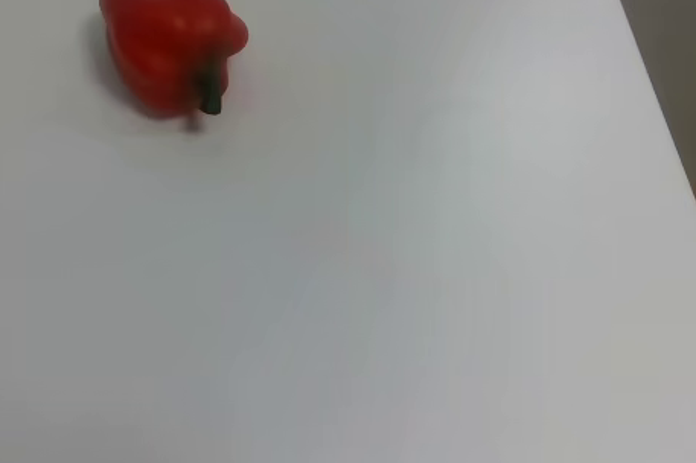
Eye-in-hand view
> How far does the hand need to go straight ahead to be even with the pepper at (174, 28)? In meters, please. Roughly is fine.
0.30 m
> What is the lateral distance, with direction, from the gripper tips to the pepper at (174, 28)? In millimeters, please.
66 mm left
